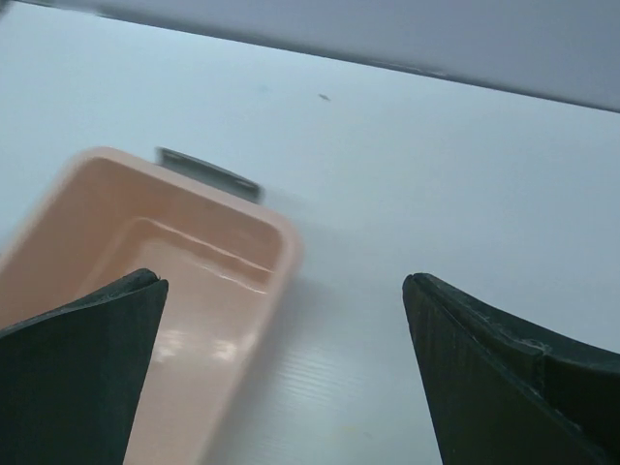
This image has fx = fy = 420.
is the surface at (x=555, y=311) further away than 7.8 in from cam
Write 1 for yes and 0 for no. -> 1
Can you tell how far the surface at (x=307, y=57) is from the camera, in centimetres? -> 57.7 cm
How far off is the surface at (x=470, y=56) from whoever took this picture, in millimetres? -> 524 mm
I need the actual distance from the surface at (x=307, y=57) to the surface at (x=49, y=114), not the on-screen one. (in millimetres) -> 356 mm
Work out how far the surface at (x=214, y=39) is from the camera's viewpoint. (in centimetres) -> 59.0 cm
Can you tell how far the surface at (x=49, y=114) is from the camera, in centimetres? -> 53.6 cm
